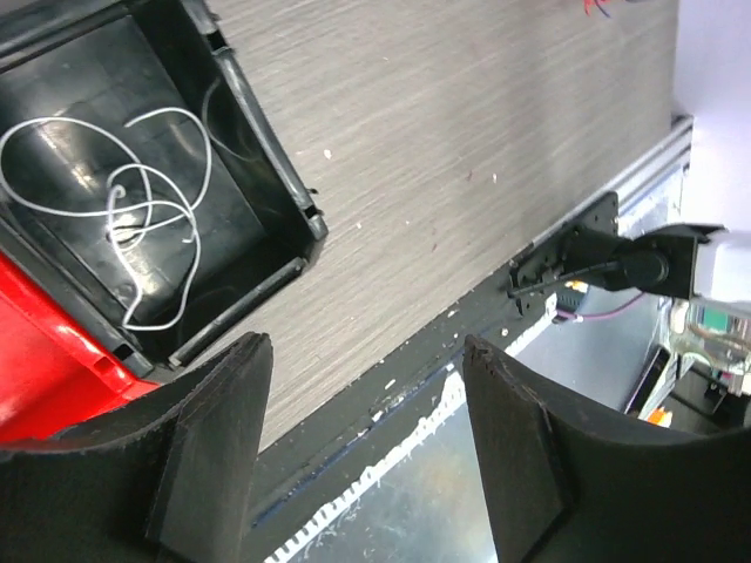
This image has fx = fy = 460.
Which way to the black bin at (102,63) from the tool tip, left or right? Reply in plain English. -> I'm going with left.
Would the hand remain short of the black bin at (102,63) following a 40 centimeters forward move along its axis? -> no
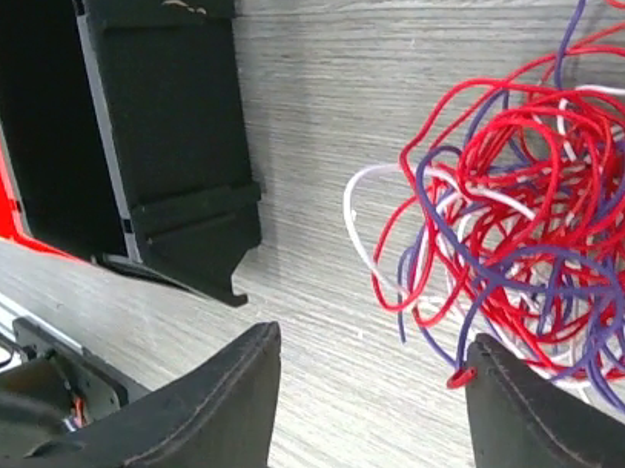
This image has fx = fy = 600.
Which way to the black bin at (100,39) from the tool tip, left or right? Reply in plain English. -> I'm going with left.
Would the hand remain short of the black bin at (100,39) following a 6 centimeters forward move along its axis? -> yes
